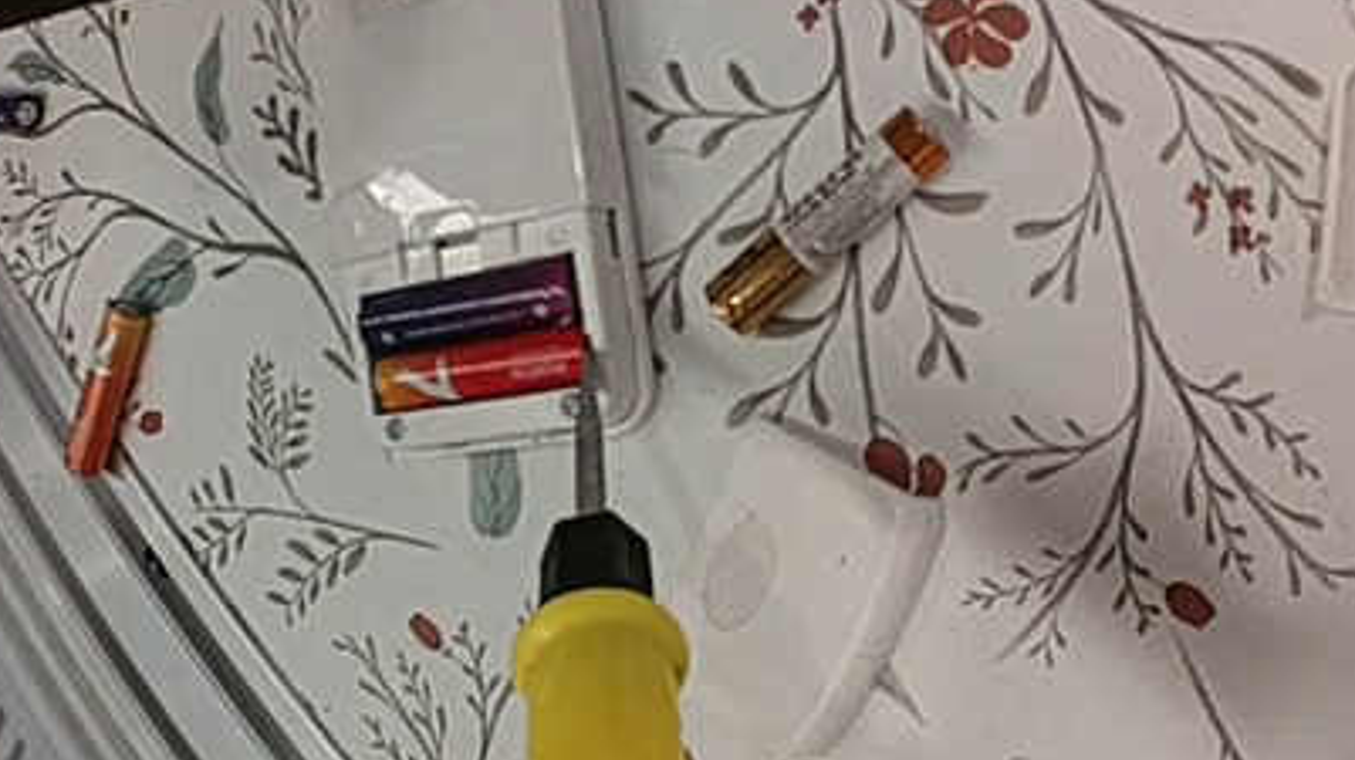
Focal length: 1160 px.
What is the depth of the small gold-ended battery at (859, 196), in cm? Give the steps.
Real span ≈ 4.4 cm
Endpoints: (721, 319), (938, 126)
Span in pixels = √((938 - 721)² + (319 - 126)²) = 290 px
Depth = focal length · real span / span in pixels = 1160 · 4.4 / 290 = 17.6 cm
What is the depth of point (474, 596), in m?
0.208
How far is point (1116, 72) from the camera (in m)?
0.156
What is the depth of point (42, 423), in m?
0.274
